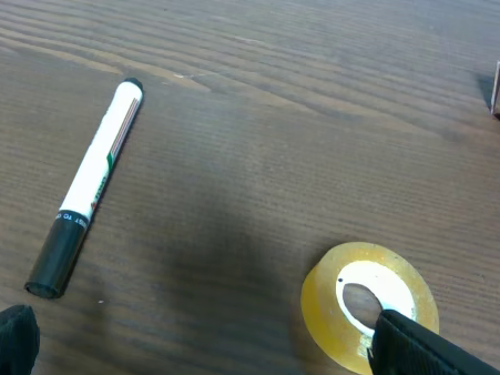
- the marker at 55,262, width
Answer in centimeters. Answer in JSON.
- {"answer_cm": 1.5}
